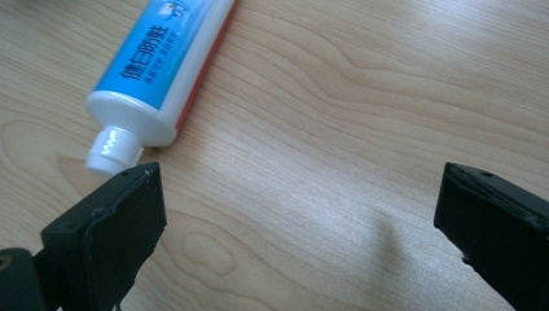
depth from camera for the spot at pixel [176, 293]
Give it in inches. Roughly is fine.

4 in

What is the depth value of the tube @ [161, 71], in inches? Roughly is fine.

5 in

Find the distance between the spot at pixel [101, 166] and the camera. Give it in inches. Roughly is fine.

4 in

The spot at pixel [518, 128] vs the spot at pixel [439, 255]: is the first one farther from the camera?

Yep

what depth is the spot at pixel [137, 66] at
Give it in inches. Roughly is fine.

4 in

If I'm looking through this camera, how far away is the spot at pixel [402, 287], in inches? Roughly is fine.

4 in

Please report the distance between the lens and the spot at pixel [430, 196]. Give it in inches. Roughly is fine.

5 in

